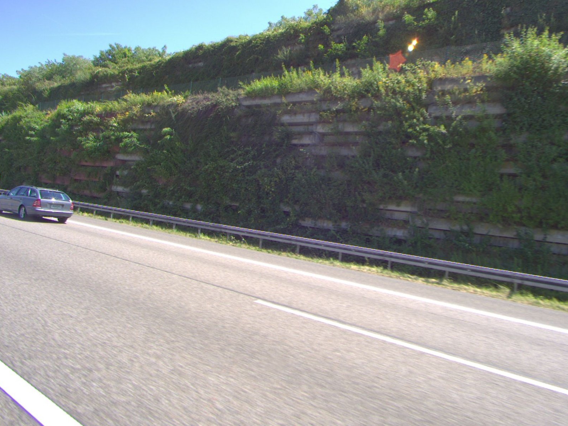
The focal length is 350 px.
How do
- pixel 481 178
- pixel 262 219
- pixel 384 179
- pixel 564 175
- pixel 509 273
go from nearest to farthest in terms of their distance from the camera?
pixel 509 273
pixel 564 175
pixel 481 178
pixel 384 179
pixel 262 219

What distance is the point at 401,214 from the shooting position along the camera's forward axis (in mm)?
16199

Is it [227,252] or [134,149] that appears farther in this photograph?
[134,149]

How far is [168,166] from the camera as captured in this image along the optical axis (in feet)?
80.5

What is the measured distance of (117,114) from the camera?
30.3 meters

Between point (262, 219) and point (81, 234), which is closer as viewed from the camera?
point (81, 234)

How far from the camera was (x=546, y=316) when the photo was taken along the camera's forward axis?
803cm

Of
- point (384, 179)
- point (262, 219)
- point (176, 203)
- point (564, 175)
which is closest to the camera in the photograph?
point (564, 175)

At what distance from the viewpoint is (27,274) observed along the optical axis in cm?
635

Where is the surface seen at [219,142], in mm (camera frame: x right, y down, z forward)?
(-4033, -4278, 22496)

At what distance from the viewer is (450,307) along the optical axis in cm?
762

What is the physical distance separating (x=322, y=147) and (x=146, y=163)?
1404cm

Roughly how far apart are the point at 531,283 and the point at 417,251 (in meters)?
4.71

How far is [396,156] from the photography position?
15808mm

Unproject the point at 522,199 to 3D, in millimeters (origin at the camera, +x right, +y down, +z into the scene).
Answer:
(9138, -500, 12902)

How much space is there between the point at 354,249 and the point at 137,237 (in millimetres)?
8646

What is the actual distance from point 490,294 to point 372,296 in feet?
15.4

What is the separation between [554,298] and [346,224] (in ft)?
27.9

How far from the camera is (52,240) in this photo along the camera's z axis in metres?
10.8

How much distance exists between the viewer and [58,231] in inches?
527

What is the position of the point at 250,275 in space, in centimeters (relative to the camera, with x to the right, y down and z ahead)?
(-84, 152, 891)

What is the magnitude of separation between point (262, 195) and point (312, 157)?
3.41 metres

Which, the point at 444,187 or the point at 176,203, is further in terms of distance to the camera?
the point at 176,203
